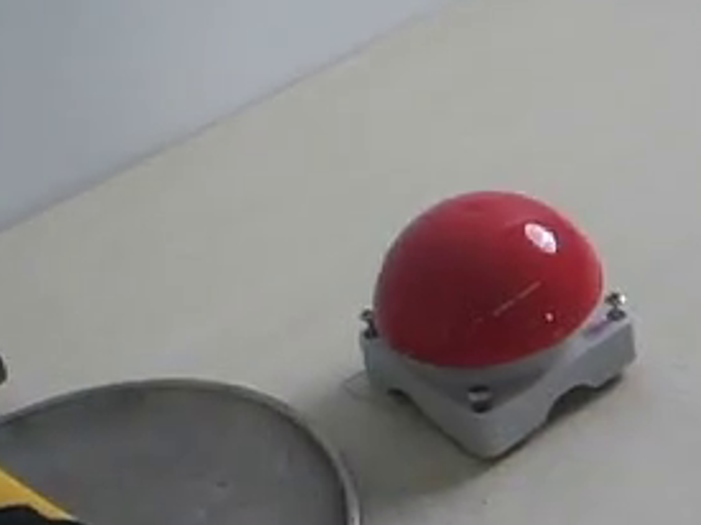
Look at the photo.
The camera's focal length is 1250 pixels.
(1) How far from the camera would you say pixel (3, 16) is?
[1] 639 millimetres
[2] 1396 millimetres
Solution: [1]
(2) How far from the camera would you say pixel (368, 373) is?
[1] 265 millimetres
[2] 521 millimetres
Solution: [2]
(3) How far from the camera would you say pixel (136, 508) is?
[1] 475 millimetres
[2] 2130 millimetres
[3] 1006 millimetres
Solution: [1]
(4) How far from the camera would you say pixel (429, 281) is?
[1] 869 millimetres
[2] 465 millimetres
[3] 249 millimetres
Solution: [2]
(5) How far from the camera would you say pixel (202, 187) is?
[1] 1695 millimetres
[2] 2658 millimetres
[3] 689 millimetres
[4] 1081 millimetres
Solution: [3]
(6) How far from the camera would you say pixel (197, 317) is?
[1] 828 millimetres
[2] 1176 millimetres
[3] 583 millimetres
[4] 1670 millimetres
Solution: [3]
